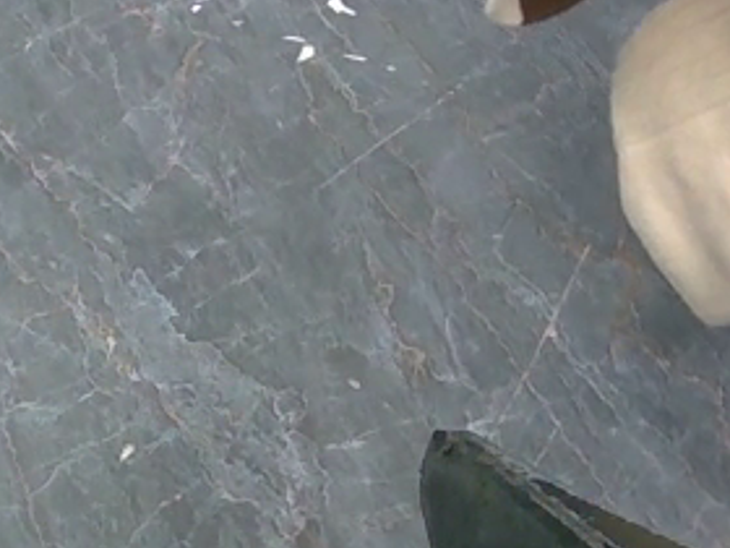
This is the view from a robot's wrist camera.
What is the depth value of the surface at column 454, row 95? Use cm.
approx. 41.6 centimetres
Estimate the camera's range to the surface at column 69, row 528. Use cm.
approx. 31.9 centimetres
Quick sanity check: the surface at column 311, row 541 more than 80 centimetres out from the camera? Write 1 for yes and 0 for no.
0
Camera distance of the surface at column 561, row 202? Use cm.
approx. 40.8 centimetres
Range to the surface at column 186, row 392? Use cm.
approx. 34.5 centimetres
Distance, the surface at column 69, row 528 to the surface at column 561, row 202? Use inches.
approx. 7.9 inches
